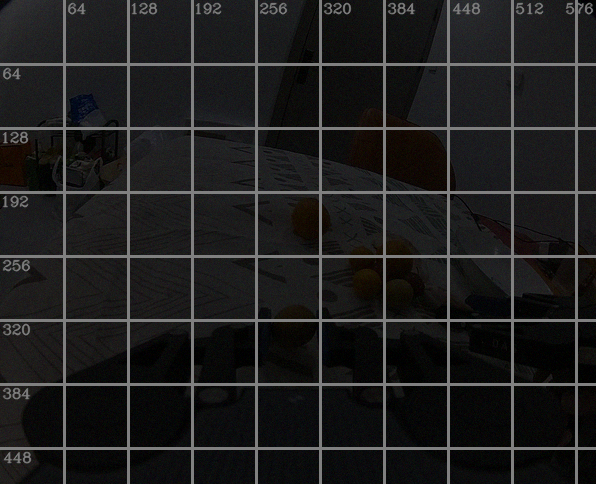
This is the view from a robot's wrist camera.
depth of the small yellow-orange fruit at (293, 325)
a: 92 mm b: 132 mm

b: 132 mm

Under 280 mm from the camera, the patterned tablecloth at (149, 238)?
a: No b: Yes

b: Yes

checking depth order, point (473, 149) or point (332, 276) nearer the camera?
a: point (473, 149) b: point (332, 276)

b: point (332, 276)

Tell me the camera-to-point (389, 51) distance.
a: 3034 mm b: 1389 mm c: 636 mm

b: 1389 mm

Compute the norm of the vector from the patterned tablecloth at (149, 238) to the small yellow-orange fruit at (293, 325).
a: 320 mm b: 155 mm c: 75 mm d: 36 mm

b: 155 mm

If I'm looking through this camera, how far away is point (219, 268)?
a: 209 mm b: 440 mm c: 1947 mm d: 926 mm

a: 209 mm

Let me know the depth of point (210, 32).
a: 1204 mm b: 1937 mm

a: 1204 mm

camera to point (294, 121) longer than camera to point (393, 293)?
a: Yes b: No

a: Yes

